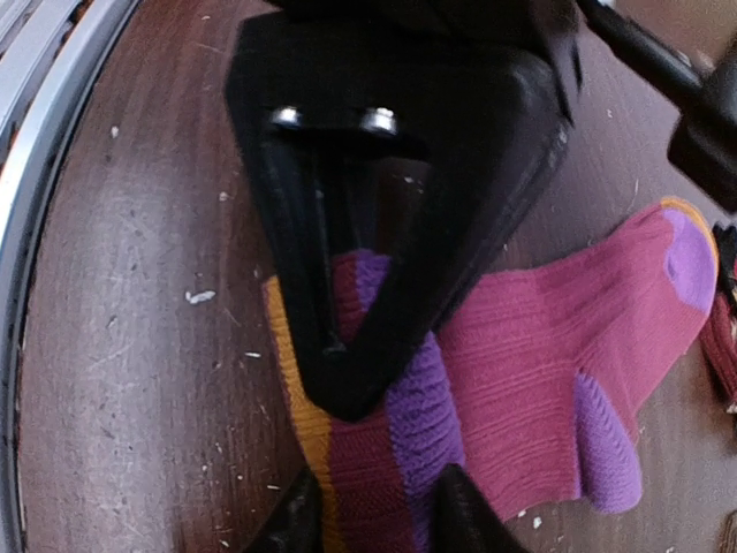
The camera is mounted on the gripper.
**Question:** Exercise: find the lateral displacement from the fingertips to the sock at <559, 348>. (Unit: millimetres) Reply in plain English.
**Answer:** Taken left-right from the claw, the sock at <559, 348> is located 62 millimeters right.

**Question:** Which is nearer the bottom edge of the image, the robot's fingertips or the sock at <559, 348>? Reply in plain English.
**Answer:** The robot's fingertips are closer to the bottom edge than the sock at <559, 348>.

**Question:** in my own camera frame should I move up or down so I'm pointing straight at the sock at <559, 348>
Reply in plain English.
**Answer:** In image space, the end effector points at the sock at <559, 348> after moving up.

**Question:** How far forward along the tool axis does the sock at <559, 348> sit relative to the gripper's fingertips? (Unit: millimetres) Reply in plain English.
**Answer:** In the pointing direction, the distance still to close between the jaws and the sock at <559, 348> is 40 millimeters.

